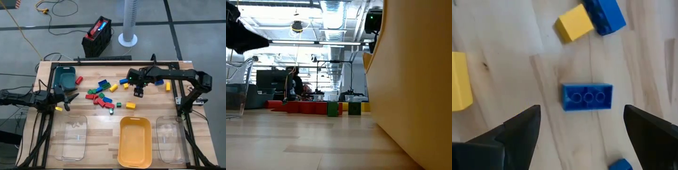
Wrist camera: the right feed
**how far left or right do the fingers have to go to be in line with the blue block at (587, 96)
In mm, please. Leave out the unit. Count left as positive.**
-15

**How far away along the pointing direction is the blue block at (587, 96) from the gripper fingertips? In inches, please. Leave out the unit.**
3.3

